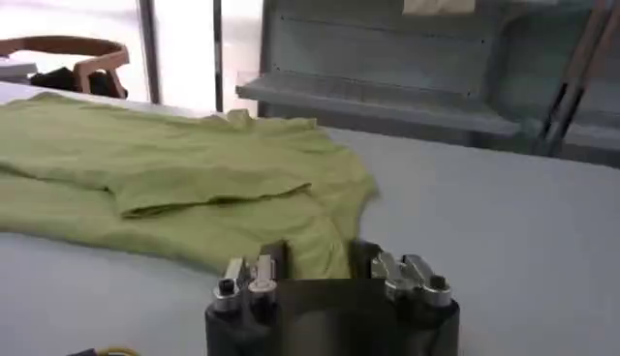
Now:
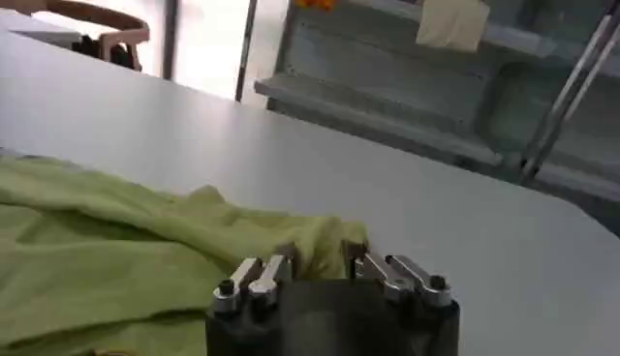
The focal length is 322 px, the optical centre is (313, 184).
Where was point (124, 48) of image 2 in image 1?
[104, 75]
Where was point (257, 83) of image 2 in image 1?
[238, 88]
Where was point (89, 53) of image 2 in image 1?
[68, 86]
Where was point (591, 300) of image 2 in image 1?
out of view
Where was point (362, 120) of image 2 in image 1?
[358, 110]
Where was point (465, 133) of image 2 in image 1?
[475, 106]
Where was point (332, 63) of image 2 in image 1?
[319, 53]
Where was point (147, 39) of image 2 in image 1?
[127, 61]
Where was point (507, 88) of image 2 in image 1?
[514, 49]
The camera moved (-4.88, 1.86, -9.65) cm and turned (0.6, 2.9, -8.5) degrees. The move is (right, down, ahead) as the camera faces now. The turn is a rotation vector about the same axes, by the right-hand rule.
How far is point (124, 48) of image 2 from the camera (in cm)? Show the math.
Match in image 1: (104, 75)
Lens distortion: small
Without the rotation = (104, 75) rotated by (-0.6, -2.9, 8.5) degrees = (100, 43)
Shift in x = 100 − 124 = -24 px
Pixels from centre = 100 − 313 = -213 px
Depth = (focal length × move right − pixels from centre × move ahead) / shift = (322 × (-4.88) − (-213) × (-9.65)) / (-24) = (-1571.36 − 2055.45) / (-24) = -3626.81 / (-24) = 151.1 cm
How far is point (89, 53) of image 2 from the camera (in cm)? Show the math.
Match in image 1: (68, 86)
Lens distortion: small
Without the rotation = (68, 86) rotated by (-0.6, -2.9, 8.5) degrees = (60, 48)
Shift in x = 60 − 89 = -29 px
Pixels from centre = 60 − 313 = -253 px
Depth = (focal length × move right − pixels from centre × move ahead) / shift = (322 × (-4.88) − (-253) × (-9.65)) / (-29) = (-1571.36 − 2441.45) / (-29) = -4012.81 / (-29) = 138.4 cm
